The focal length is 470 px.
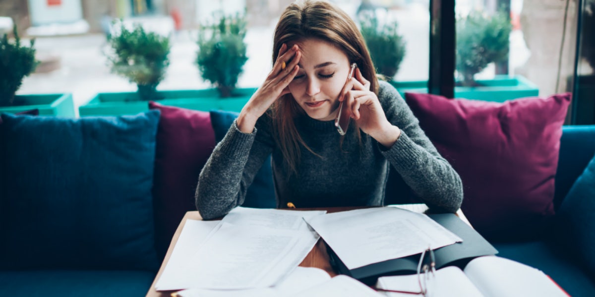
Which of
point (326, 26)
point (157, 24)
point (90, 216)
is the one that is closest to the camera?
point (326, 26)

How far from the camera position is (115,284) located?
57.7 inches

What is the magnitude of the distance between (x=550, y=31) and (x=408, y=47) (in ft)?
2.12

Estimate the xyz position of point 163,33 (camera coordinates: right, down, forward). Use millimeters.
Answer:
(-608, -522, 2115)

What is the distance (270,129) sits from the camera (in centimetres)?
139

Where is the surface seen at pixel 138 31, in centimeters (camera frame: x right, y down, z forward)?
(-71, -52, 208)

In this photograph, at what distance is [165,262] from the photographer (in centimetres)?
96

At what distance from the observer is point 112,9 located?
2.09 metres

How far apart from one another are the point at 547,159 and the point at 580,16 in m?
0.85

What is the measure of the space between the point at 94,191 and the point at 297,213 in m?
0.77

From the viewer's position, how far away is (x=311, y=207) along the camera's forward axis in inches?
55.8

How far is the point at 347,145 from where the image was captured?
1.40 metres

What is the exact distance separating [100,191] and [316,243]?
864mm

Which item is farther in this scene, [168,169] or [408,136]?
[168,169]

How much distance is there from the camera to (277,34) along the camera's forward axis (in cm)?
132

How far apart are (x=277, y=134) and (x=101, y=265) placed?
0.75 metres

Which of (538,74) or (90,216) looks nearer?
(90,216)

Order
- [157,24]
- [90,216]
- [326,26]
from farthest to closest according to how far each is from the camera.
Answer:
[157,24], [90,216], [326,26]

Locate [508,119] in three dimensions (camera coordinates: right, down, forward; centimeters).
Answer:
(72, -10, 158)

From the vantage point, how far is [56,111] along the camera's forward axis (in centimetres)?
203

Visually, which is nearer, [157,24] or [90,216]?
[90,216]

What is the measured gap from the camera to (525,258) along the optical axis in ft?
4.88

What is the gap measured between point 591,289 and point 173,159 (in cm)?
134
